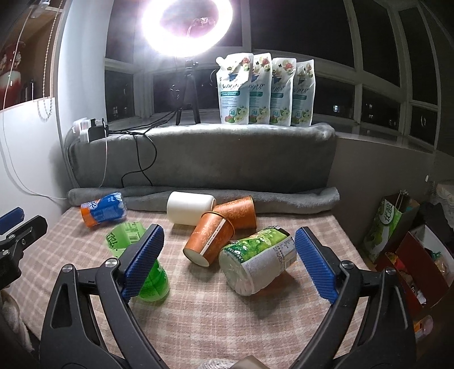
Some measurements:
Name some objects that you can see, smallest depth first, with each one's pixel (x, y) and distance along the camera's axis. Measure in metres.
green plastic bottle: [155, 287], 0.194 m
white cylindrical container: [248, 265], 0.194 m
orange paper cup: [213, 231], 0.282 m
orange paper cup: [241, 212], 0.335 m
white cylindrical container: [186, 208], 0.347 m
black tripod: [190, 66], 0.423 m
white detergent refill pouch: [283, 69], 0.432 m
white detergent refill pouch: [234, 76], 0.444 m
white detergent refill pouch: [304, 89], 0.448 m
white detergent refill pouch: [260, 86], 0.450 m

